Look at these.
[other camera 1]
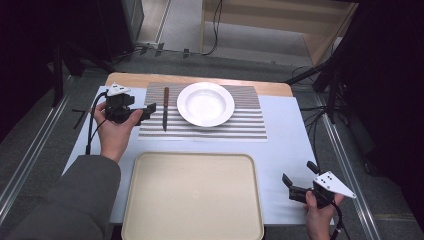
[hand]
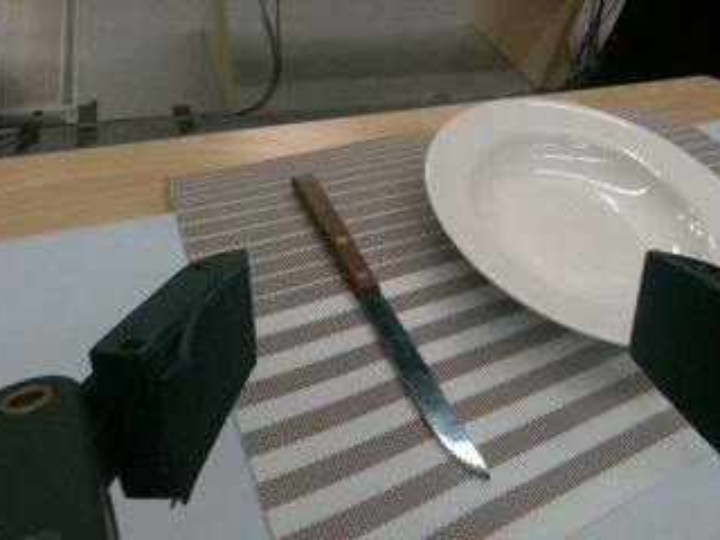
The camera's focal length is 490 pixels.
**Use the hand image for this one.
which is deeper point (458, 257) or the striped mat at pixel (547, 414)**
Point (458, 257)

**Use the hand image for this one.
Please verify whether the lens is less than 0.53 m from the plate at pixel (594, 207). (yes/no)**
Yes

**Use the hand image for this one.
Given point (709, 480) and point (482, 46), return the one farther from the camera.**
Point (482, 46)

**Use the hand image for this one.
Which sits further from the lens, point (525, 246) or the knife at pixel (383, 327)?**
Point (525, 246)

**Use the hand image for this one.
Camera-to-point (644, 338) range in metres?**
0.092 m

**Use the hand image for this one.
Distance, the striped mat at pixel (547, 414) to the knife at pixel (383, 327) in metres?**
0.091 m

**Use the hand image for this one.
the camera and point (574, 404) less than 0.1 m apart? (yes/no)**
No

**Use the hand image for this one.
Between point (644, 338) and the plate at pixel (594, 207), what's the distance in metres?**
0.263 m

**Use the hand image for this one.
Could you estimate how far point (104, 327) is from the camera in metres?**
0.242 m

